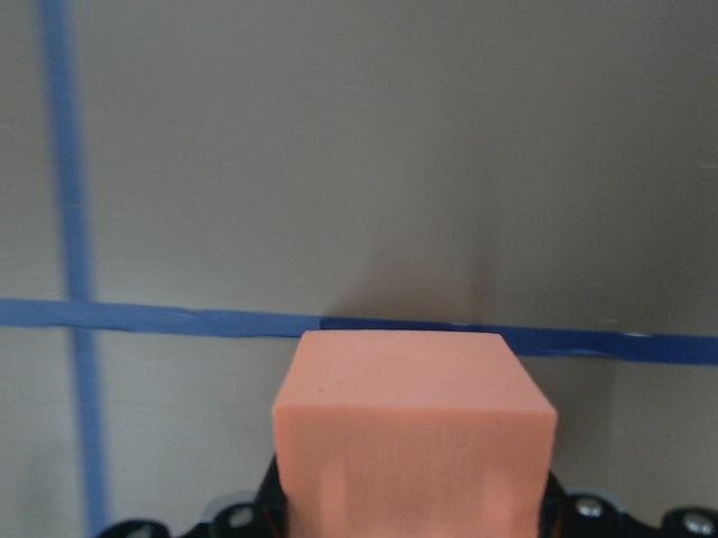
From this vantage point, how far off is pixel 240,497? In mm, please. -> About 186 mm
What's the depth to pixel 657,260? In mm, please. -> About 165 mm
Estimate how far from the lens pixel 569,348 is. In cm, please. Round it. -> About 17 cm
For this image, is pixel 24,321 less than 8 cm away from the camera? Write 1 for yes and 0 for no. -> 0
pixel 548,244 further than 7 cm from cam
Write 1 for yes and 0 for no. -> 1
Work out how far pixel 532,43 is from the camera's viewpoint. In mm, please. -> About 157 mm
